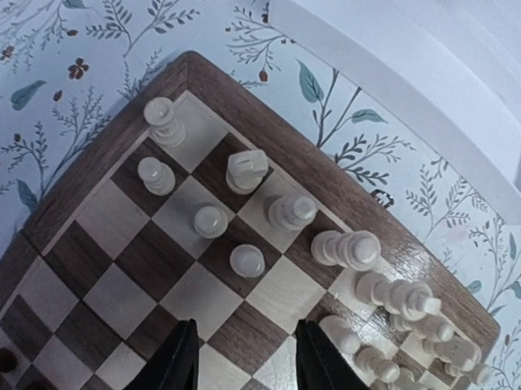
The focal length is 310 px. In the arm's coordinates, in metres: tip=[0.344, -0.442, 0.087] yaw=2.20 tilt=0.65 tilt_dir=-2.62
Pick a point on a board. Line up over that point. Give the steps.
Board: at (121, 269)
Where the gripper would land: (239, 305)
Gap right in the image ≈ -0.060 m
Gap up in the image ≈ 0.016 m
Image right, in the arm's axes = (cos(yaw), sin(yaw)) = (cos(2.20), sin(2.20)) = (-0.589, 0.808)
Image up, in the arm's axes = (-sin(yaw), cos(yaw)) = (-0.808, -0.589)
Move = gap right × image right + gap up × image up = -0.060 × (-0.589, 0.808) + 0.016 × (-0.808, -0.589) = (0.022, -0.058) m
New position = tip + move = (0.344, -0.442) + (0.022, -0.058) = (0.366, -0.500) m
Distance to move = √(0.022² + (-0.058)²) = 0.062 m
Lined up to begin with (within 0.02 m)? 0.062 ≥ 0.02, so no
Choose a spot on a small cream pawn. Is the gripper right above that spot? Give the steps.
Small cream pawn: at (157, 178)
Where the gripper would land: (239, 305)
Gap right in the image ≈ -0.036 m
Gap up in the image ≈ 0.057 m
Image right, in the arm's axes = (cos(yaw), sin(yaw)) = (cos(2.20), sin(2.20)) = (-0.589, 0.808)
Image up, in the arm's axes = (-sin(yaw), cos(yaw)) = (-0.808, -0.589)
Move = gap right × image right + gap up × image up = -0.036 × (-0.589, 0.808) + 0.057 × (-0.808, -0.589) = (-0.025, -0.063) m
New position = tip + move = (0.344, -0.442) + (-0.025, -0.063) = (0.319, -0.505) m
Distance to move = √((-0.025)² + (-0.063)²) = 0.068 m
Lined up (within 0.02 m)? 0.068 ≥ 0.02, so no
